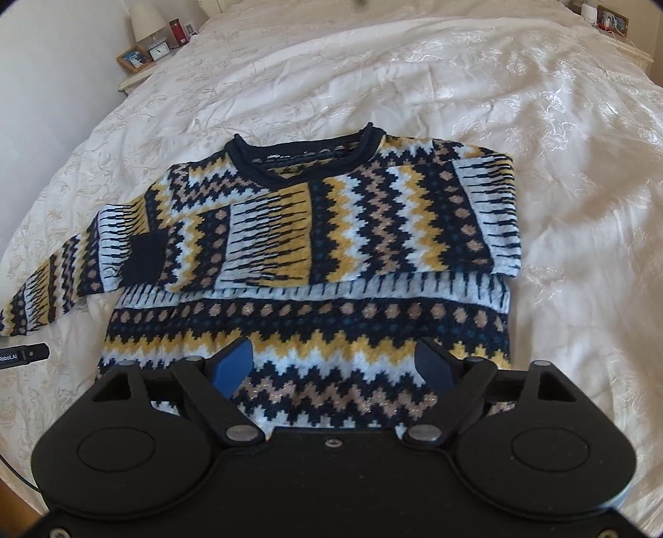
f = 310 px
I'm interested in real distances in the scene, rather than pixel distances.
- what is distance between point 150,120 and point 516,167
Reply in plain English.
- 28.6 inches
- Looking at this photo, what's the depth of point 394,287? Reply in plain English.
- 9.6 inches, roughly.
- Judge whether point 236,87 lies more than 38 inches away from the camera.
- No.
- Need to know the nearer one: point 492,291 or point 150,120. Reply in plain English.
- Point 492,291, I think.
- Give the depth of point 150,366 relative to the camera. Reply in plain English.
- 9.7 inches from the camera.
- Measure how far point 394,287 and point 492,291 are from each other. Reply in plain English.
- 3.2 inches
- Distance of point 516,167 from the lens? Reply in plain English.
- The depth is 11.2 inches.
